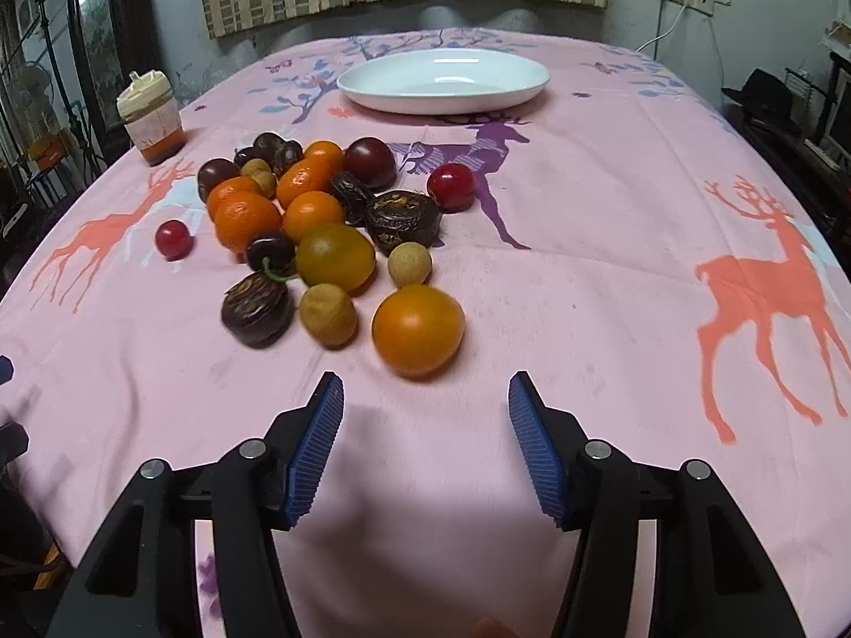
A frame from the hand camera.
Measuring sideways from the jar, which edge of the frame, left or right, could a ruler reach in the shortest distance? Left
If this photo were turned upside down, would the jar show up to the right or left of the red round fruit located at <452, 180>? Right
